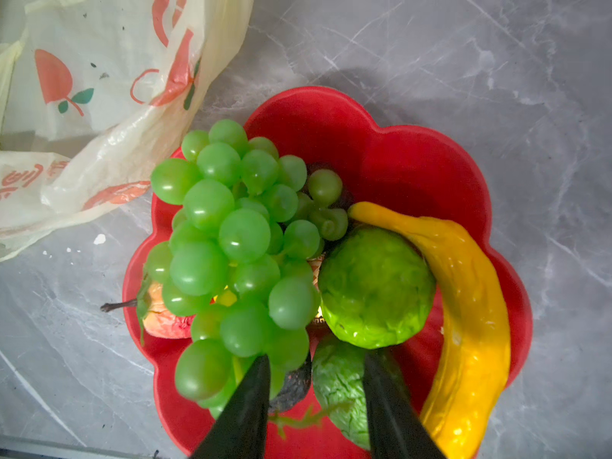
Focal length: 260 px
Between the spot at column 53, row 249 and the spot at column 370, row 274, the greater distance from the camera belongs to the spot at column 53, row 249.
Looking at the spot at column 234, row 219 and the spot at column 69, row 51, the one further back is the spot at column 69, row 51.
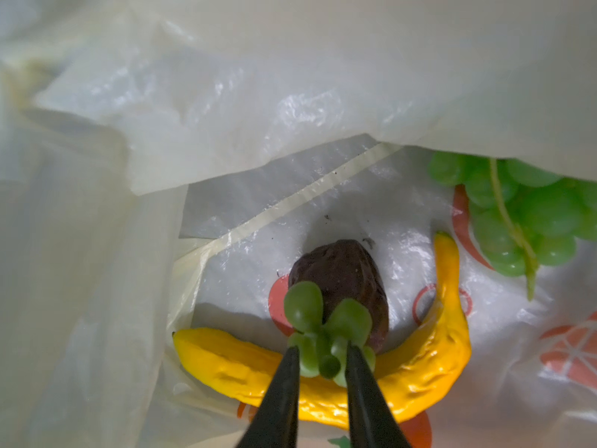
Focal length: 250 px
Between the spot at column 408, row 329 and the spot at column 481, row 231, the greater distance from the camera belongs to the spot at column 408, row 329.
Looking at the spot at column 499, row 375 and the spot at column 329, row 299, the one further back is the spot at column 499, row 375.
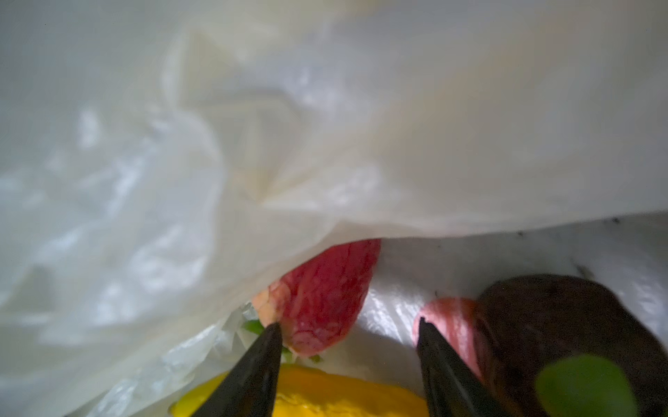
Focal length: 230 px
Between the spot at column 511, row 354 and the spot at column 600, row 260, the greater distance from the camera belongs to the spot at column 600, row 260.
